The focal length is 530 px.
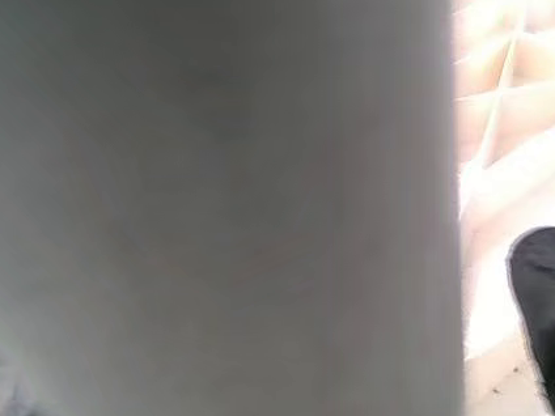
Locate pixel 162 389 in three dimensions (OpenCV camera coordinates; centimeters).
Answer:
(-1.2, 1.9, 5.6)

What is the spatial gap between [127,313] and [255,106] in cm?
2.3

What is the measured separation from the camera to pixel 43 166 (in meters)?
0.044

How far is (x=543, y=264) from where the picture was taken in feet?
0.264

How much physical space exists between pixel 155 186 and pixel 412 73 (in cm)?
2.5

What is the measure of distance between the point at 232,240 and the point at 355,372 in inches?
0.77

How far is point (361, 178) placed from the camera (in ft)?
0.156

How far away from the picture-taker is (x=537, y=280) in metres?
0.080

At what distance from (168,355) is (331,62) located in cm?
3.2

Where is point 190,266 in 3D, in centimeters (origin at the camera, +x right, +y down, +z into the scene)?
(-0.8, 0.5, 4.9)

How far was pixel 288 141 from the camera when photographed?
45 millimetres

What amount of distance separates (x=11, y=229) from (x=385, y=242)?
33 millimetres

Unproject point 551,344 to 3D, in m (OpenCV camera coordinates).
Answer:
(0.038, 0.019, 0.072)

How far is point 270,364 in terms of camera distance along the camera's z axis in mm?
53

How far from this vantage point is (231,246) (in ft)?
0.158

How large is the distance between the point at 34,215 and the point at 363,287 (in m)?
0.030

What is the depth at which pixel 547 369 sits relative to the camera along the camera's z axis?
0.073 metres

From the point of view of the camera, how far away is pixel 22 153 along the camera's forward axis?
0.044 meters
